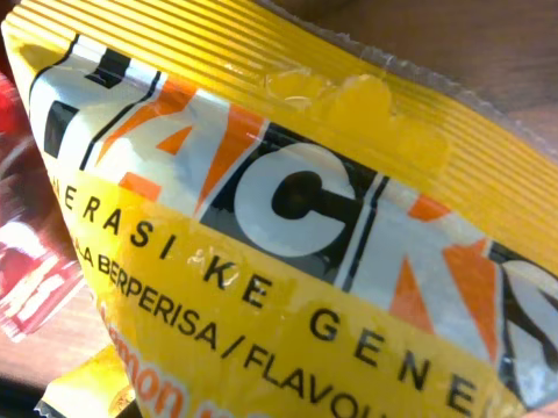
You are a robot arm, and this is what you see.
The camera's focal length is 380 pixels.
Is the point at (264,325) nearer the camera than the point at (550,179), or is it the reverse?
the point at (264,325)
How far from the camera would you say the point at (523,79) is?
approx. 10.0 cm
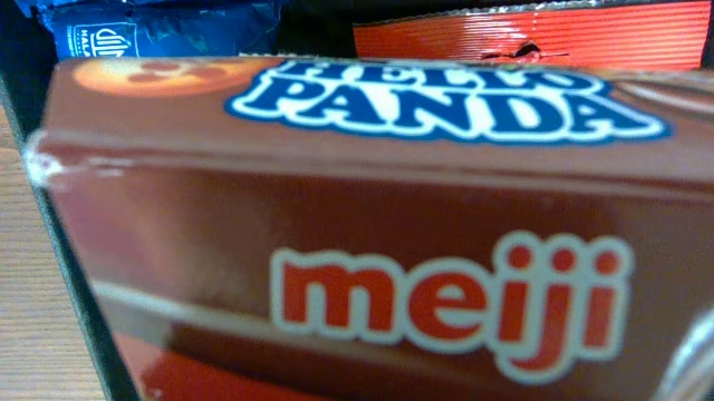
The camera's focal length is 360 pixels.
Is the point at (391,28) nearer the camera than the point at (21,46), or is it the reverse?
the point at (21,46)
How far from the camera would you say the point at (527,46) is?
approx. 11.4 cm
